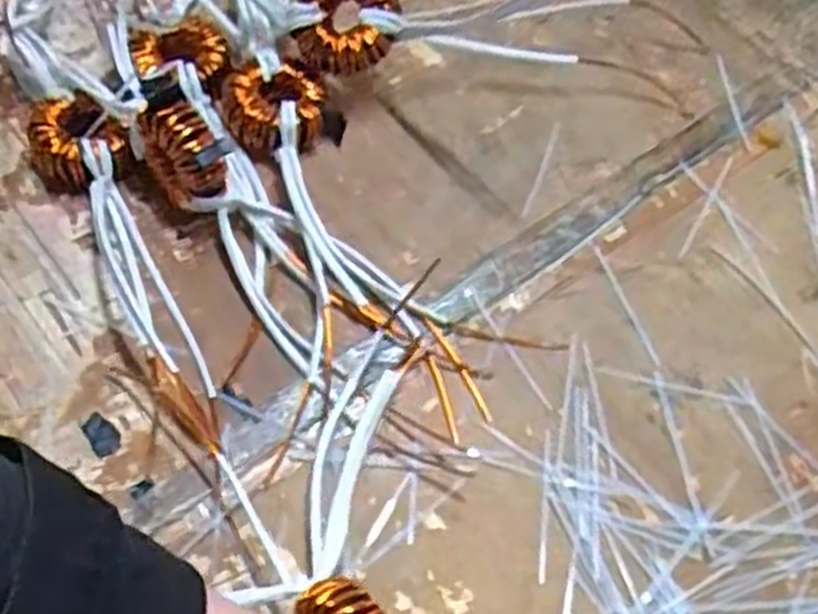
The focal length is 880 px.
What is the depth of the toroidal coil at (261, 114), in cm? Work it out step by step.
Endpoints: (219, 100), (327, 100)
Real size: about 9.4 cm
Size in pixels = 327 - 219 = 108 px
Distance from the camera = focal length * real size / size in pixels = 880 * 9.4 / 108 = 76.6 cm
